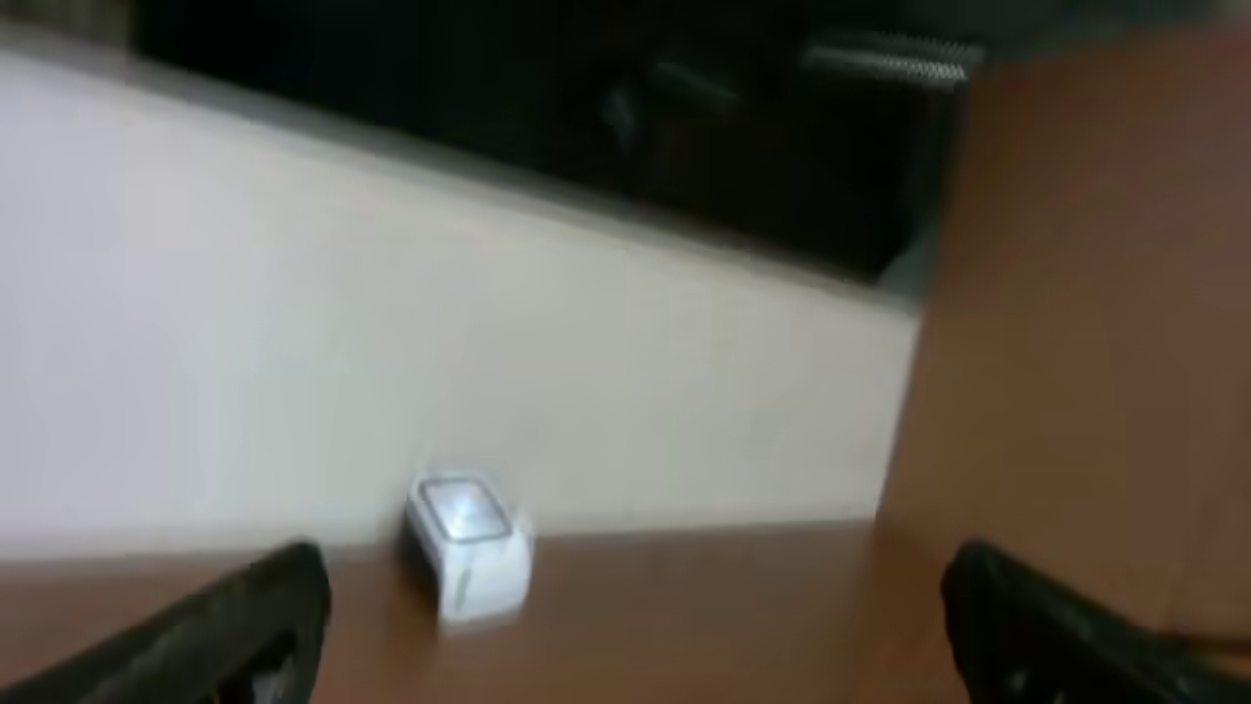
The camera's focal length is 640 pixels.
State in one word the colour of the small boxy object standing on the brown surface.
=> White
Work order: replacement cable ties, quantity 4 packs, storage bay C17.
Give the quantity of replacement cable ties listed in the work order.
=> The work order lists 4 packs of replacement cable ties.
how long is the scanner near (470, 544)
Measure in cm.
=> That's around 13.3 centimetres.
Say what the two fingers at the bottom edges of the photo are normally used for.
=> Gripping and holding objects
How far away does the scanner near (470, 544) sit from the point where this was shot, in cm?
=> Around 52.9 centimetres.
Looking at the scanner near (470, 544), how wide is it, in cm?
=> Best guess: 9.1 centimetres.
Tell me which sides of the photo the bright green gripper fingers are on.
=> Both sides, but they're black, not green.
